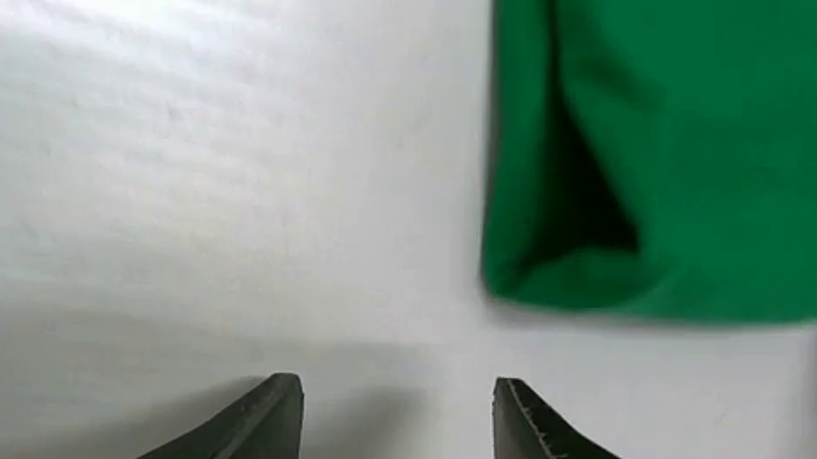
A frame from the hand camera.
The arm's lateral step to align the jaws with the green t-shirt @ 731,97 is 10 centimetres right.
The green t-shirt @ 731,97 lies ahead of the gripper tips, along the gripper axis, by 9 centimetres.
